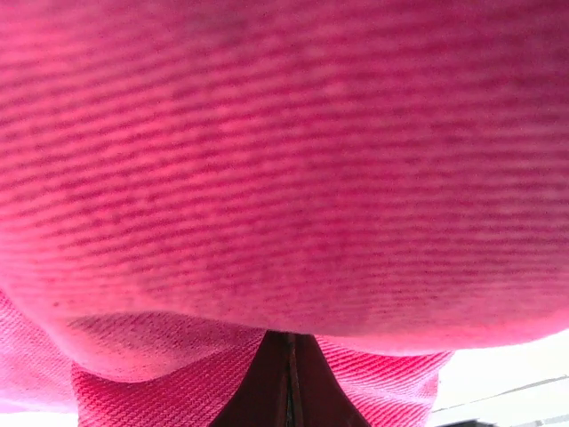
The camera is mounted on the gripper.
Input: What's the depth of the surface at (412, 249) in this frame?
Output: 67 mm
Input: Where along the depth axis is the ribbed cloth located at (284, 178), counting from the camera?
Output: 59 mm
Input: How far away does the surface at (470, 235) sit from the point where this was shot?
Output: 64 mm
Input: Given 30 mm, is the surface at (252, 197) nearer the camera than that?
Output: no
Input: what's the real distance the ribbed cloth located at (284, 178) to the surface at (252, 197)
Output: 7 mm
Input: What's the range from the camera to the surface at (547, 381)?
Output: 204 mm
